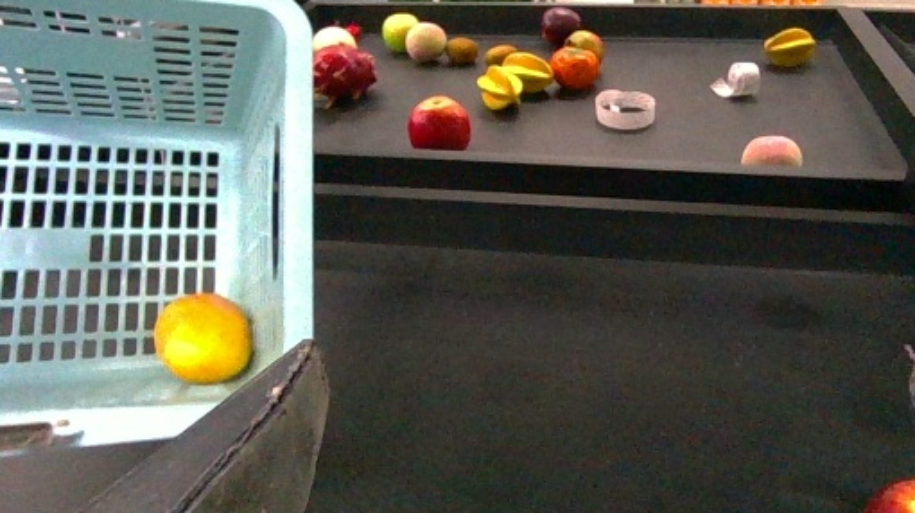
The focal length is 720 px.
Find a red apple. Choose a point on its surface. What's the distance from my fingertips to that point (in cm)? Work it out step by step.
Where the fingertips would meet: at (600, 357), depth ≈ 10.0 cm
Red apple: at (438, 121), depth ≈ 103.9 cm
Ahead = object depth − fingertip depth = 103.9 − 10.0 = 93.9 cm
Right of the fingertips ≈ -16.1 cm
Down from the fingertips ≈ -13.3 cm
Distance = √(ahead² + right² + down²) = √(93.9² + (-16.1)² + (-13.3)²) = 96.2 cm
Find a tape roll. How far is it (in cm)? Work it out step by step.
Pixel: (625, 112)
Opposite edges: (596, 110), (653, 110)
Span in pixels = 653 − 596 = 57 px
Actual span ≈ 9.3 cm
Distance = focal length × actual span ÷ span in pixels = 720 × 9.3 ÷ 57 = 117.5 cm
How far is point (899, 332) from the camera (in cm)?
71.8
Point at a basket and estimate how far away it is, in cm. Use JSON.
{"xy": [142, 99], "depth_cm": 53.2}
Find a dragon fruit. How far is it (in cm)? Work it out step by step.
Pixel: (341, 70)
Opposite edges: (345, 45), (345, 97)
Span in pixels = 97 − 45 = 52 px
Actual span ≈ 9.1 cm
Distance = focal length × actual span ÷ span in pixels = 720 × 9.1 ÷ 52 = 126.0 cm
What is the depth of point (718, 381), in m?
0.672
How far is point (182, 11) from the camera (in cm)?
44.3
